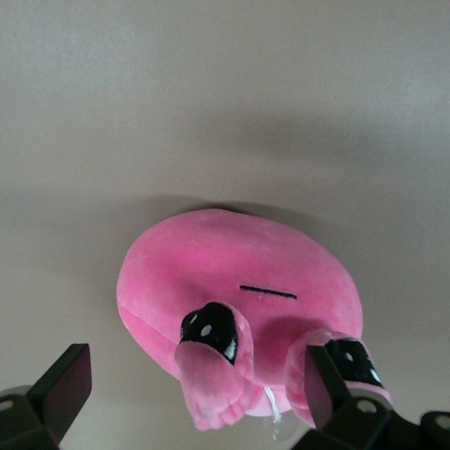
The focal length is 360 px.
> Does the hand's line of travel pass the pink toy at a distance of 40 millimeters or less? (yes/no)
Yes
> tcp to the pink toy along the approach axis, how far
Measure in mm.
57
